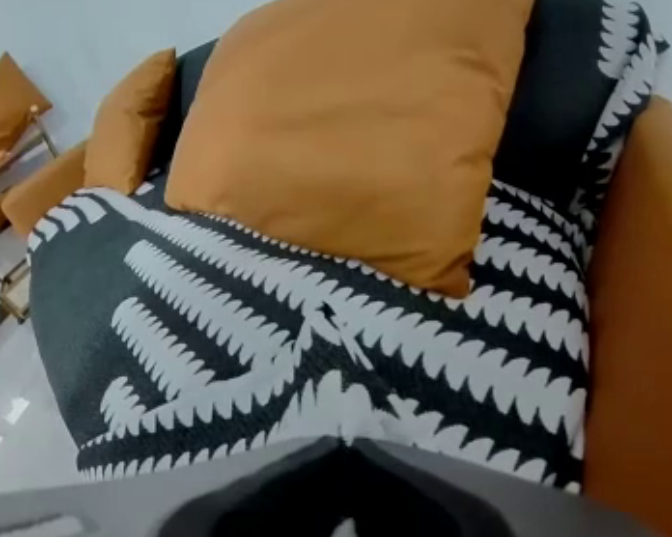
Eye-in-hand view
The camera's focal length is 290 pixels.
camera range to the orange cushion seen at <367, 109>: 26.6 cm
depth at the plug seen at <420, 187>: No plug visible
